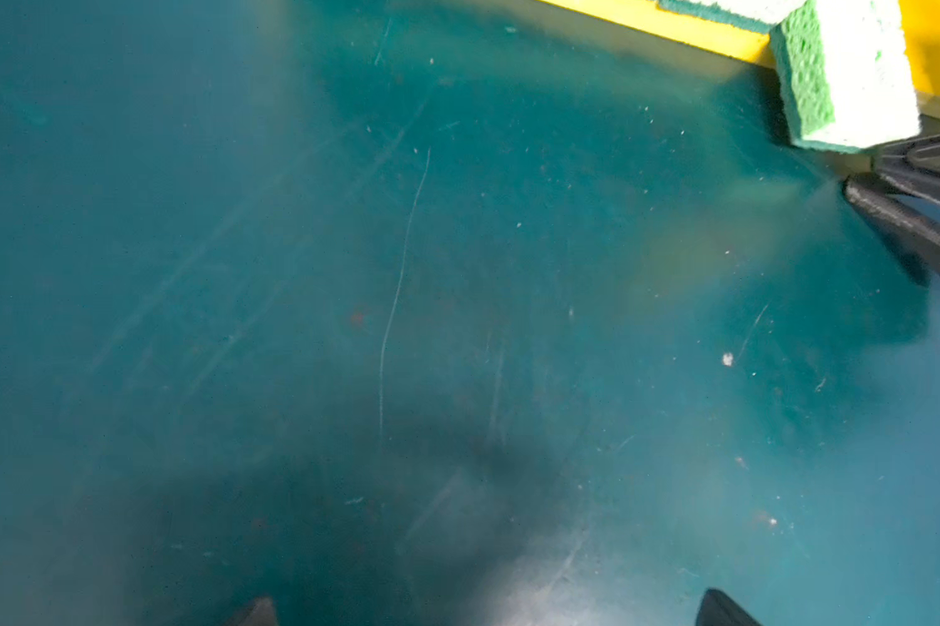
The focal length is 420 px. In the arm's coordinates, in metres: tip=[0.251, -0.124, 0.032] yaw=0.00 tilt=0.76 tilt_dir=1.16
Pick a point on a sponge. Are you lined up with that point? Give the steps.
Sponge: at (838, 44)
Spot straight below the gripper: (449, 574)
Error right in the picture ≈ 0.163 m
Error up in the picture ≈ 0.195 m
Picture right, in the arm's axes = (cos(yaw), sin(yaw)) = (cos(0.00), sin(0.00)) = (1.000, 0.000)
Picture up, in the arm's axes = (-sin(yaw), cos(yaw)) = (0.000, 1.000)
Move = error right × picture right + error up × picture up = 0.163 × (1.000, 0.000) + 0.195 × (0.000, 1.000) = (0.163, 0.195) m
New position = tip + move = (0.251, -0.124) + (0.163, 0.195) = (0.414, 0.071) m
Length of the move = √(0.163² + 0.195²) = 0.254 m
Lined up (within 0.02 m)? 0.254 ≥ 0.02, so no
